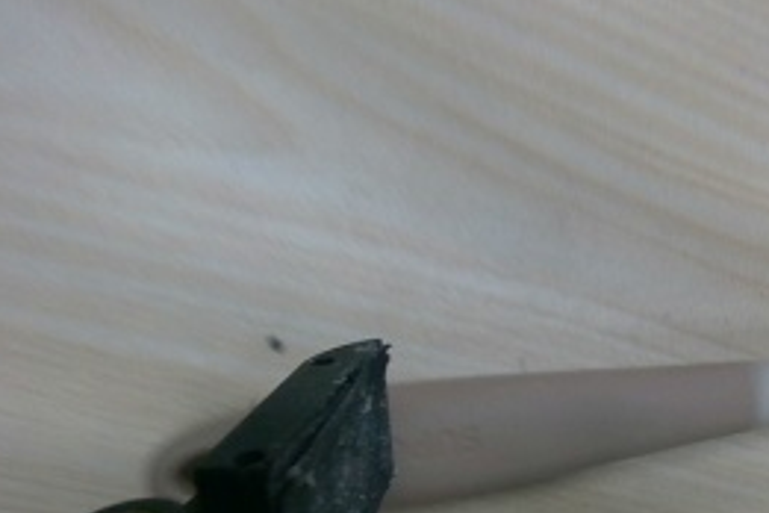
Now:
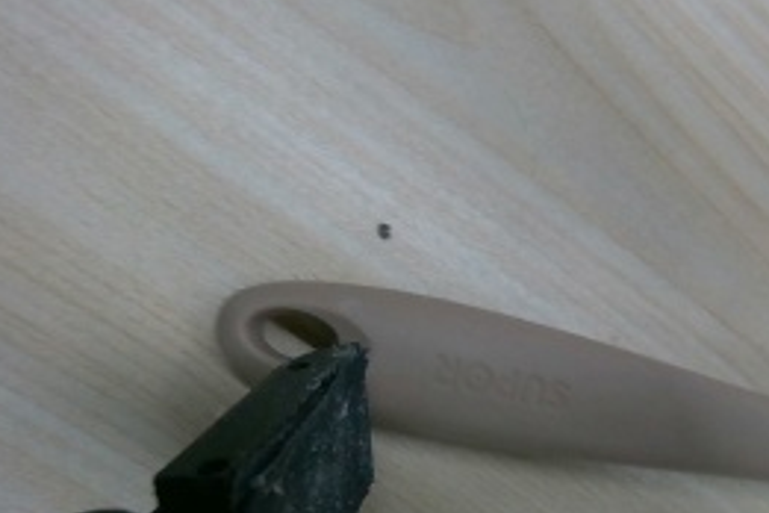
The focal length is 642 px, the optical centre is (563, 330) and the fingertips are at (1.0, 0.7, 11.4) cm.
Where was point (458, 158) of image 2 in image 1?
[321, 253]
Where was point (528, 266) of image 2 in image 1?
[419, 327]
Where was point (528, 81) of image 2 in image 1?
[362, 159]
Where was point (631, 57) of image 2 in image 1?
[452, 100]
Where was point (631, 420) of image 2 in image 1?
[559, 431]
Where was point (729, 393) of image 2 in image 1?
[659, 376]
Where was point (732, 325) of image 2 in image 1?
[631, 309]
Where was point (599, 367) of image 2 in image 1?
[523, 398]
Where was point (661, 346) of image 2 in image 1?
[569, 352]
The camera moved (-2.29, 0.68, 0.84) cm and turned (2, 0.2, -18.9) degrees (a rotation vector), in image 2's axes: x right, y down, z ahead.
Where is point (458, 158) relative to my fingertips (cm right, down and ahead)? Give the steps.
In image 1: (321, 253)
Lens distortion: small
With the camera's turn undone = (321, 253) rotated by (-2, -0.2, 18.9) degrees = (354, 201)
Disparity in x = 354 - 458 = -104 px
Pixels from centre = 354 - 563 = -209 px
Depth = (focal length * move right - pixels from centre * move ahead) / disparity = (642 * (-2.29) - (-209) * 0.84) / (-104) = (-1470.18 - (-175.56)) / (-104) = -1294.62 / (-104) = 12.4 cm
Right of the camera = (x - centre x) * depth / focal length = (458 - 563) * 12.4 / 642 = -2.0 cm
Down from the camera = (y - centre y) * depth / focal length = (158 - 330) * 12.4 / 642 = -3.3 cm
Offset = (right, down, depth) - fingertips = (-2.0, -3.3, 12.4) - (1.0, 0.7, 11.4) = (-3.0, -4.0, 1.0) cm
Would the fingertips close on that exact spot? no
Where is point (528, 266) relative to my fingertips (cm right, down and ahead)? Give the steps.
In image 1: (419, 327)
Lens distortion: small
With the camera's turn undone = (419, 327) rotated by (-2, -0.2, 18.9) degrees = (422, 302)
Disparity in x = 422 - 528 = -106 px
Pixels from centre = 422 - 563 = -141 px
Depth = (focal length * move right - pixels from centre * move ahead) / disparity = (642 * (-2.29) - (-141) * 0.84) / (-106) = (-1470.18 - (-118.44)) / (-106) = -1351.74 / (-106) = 12.8 cm
Right of the camera = (x - centre x) * depth / focal length = (528 - 563) * 12.8 / 642 = -0.7 cm
Down from the camera = (y - centre y) * depth / focal length = (266 - 330) * 12.8 / 642 = -1.3 cm
Offset = (right, down, depth) - fingertips = (-0.7, -1.3, 12.8) - (1.0, 0.7, 11.4) = (-1.7, -2.0, 1.4) cm
Would the fingertips close on that exact spot? no
